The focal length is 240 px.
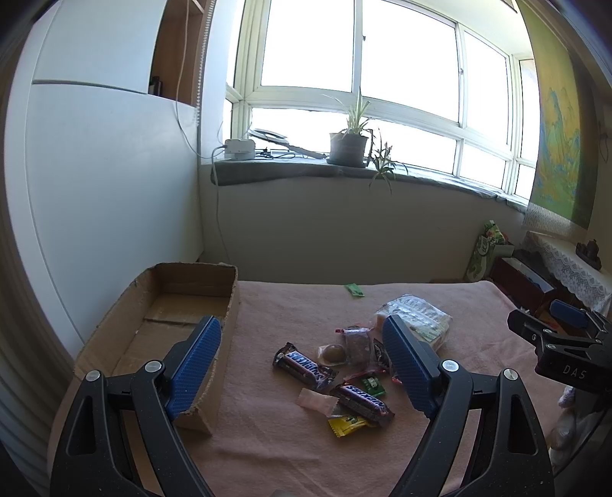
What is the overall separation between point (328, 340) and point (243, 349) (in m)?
0.122

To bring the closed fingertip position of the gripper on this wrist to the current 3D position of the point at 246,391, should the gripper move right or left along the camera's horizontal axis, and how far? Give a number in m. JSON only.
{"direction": "left", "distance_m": 0.064}

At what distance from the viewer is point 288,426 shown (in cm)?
19.7

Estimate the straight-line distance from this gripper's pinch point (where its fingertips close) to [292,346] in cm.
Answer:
18.7

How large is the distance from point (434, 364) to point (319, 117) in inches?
59.82

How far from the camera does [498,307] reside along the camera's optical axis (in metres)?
0.377

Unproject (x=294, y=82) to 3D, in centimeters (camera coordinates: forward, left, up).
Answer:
(120.2, 4.7, 108.9)

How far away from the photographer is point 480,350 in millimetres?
278

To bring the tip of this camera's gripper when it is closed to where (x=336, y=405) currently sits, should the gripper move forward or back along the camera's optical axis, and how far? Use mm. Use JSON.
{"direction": "forward", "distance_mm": 84}

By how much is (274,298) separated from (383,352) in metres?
0.203

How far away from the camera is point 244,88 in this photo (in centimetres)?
116.3

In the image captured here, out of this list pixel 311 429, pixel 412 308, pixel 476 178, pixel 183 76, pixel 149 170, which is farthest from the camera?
pixel 476 178

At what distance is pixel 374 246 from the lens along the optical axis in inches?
33.36

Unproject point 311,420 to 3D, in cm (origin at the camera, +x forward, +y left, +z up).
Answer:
(20.6, -1.0, -17.7)

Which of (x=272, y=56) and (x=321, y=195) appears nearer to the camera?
(x=321, y=195)

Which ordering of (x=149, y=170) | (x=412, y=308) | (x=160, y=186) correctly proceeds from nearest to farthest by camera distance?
1. (x=412, y=308)
2. (x=149, y=170)
3. (x=160, y=186)

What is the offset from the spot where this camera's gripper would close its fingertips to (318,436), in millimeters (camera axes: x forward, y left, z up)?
(57, -17, -151)

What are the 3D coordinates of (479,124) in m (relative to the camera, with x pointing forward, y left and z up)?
(1.302, -1.468, 1.074)

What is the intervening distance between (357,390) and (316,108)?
1469mm

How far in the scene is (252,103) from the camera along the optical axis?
1216 mm

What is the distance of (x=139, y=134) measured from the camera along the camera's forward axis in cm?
34.7

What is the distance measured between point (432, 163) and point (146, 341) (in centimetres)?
188.0

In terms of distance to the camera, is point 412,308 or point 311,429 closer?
point 311,429

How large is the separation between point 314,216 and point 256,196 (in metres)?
0.204

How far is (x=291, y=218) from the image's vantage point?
2.571 ft

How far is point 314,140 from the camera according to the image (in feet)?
4.408

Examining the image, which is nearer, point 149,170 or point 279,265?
point 149,170
